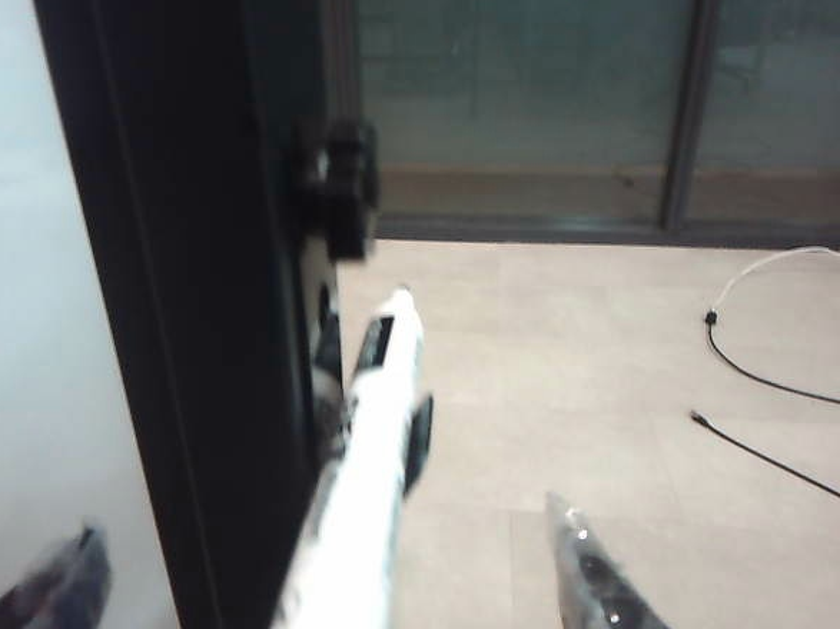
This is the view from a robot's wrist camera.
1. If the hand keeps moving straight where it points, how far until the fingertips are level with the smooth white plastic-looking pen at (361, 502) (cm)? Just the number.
0.9
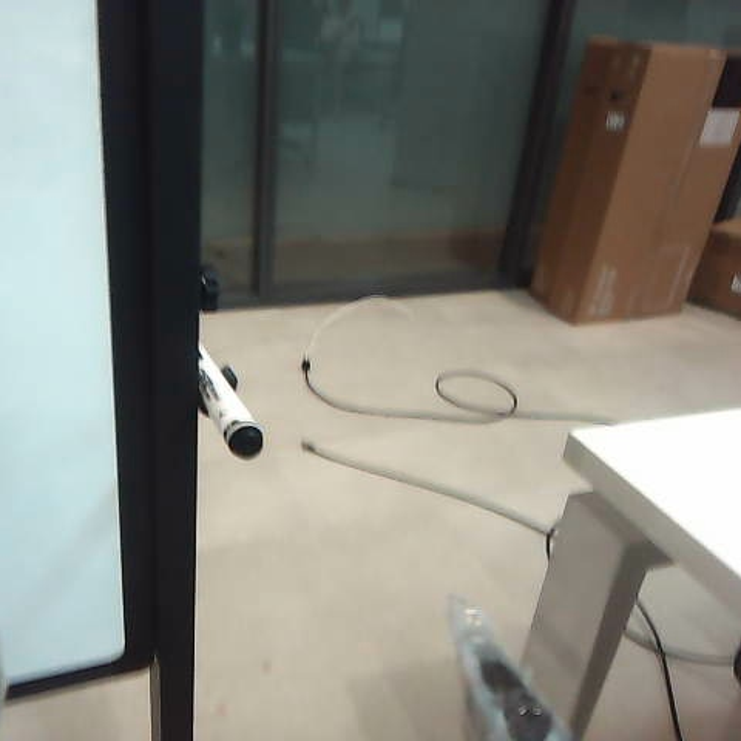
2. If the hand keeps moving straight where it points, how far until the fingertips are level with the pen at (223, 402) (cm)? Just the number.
19.1
